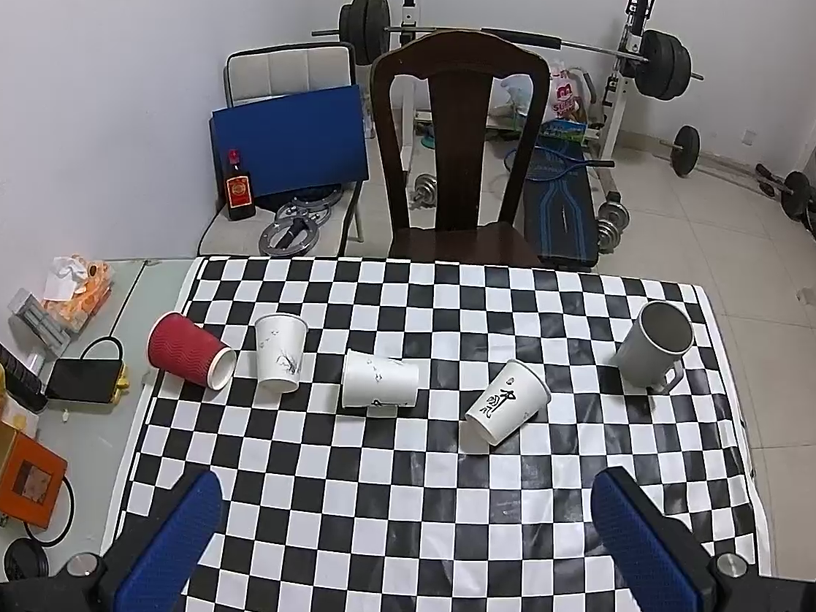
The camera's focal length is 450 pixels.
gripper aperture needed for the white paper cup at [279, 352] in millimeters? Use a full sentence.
For the white paper cup at [279, 352], the width is 60 mm.
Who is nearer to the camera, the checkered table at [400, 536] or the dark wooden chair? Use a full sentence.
Of the checkered table and the dark wooden chair, nearest the camera position is the checkered table.
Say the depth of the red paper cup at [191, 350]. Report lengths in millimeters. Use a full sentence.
In this image, the depth of the red paper cup at [191, 350] is roughly 538 mm.
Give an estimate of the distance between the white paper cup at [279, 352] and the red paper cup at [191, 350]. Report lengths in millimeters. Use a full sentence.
The vector from the white paper cup at [279, 352] to the red paper cup at [191, 350] has a length of 121 mm.
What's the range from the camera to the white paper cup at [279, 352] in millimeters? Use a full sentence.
The z-distance from the camera to the white paper cup at [279, 352] is 548 mm.
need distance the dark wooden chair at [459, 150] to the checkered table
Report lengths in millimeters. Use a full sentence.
A straight line from the dark wooden chair to the checkered table would be 899 mm long.
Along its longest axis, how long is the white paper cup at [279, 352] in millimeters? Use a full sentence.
End to end, the white paper cup at [279, 352] spans about 103 mm.
